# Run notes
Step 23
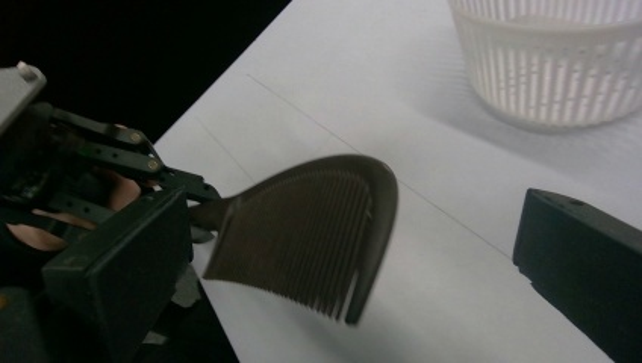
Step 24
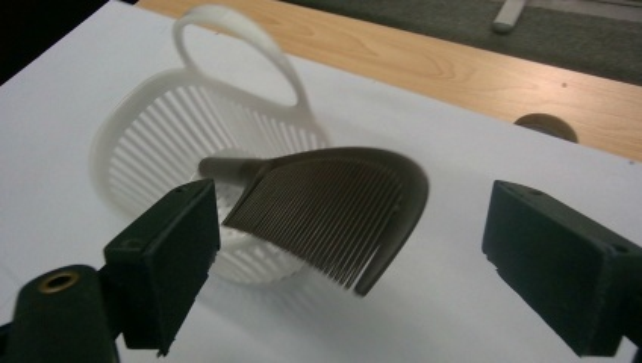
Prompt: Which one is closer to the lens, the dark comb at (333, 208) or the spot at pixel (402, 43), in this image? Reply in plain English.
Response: the dark comb at (333, 208)

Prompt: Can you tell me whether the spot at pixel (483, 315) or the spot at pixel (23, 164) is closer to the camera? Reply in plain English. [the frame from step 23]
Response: Should be the spot at pixel (23, 164).

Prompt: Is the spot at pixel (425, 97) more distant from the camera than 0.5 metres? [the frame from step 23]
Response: No.

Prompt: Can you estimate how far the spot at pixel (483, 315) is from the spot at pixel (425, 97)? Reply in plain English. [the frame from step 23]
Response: It's about 0.187 metres.

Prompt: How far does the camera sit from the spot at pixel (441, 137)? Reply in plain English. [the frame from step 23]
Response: The camera is 0.276 metres from the spot at pixel (441, 137).

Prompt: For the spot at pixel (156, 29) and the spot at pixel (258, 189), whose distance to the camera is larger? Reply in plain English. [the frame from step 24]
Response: The spot at pixel (156, 29) is further away.

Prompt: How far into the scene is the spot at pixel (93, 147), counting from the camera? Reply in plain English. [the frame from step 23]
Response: Maybe 0.196 metres.

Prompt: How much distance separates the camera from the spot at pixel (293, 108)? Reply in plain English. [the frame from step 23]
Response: That's 0.383 metres.

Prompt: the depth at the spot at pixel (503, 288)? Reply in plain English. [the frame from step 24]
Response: Its depth is about 0.203 metres.

